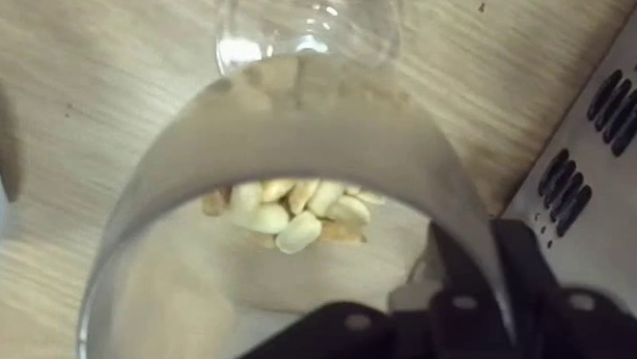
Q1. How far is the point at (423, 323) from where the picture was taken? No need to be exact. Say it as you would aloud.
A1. Thirteen centimetres.

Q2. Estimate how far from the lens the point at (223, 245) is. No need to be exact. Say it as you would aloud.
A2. Nineteen centimetres.

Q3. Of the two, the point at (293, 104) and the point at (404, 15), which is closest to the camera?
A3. The point at (293, 104).

